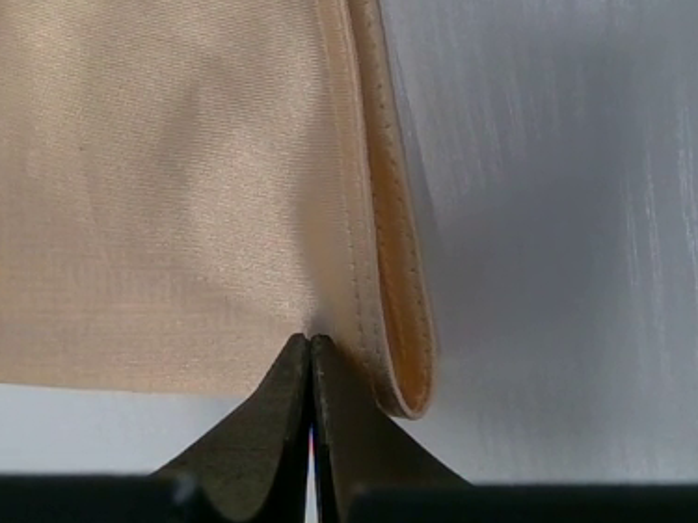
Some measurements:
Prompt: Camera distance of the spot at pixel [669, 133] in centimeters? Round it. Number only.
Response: 11

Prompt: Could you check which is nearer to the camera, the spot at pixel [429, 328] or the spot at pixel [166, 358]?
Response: spot at pixel [429, 328]

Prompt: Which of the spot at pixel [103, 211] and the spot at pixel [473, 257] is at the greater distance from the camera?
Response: spot at pixel [103, 211]

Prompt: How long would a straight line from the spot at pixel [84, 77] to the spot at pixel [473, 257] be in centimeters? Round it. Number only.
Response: 9

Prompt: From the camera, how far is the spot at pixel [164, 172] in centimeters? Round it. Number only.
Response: 15

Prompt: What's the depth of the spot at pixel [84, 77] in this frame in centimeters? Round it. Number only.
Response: 15

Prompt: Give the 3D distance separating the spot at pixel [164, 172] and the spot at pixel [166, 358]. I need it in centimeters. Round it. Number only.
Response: 5

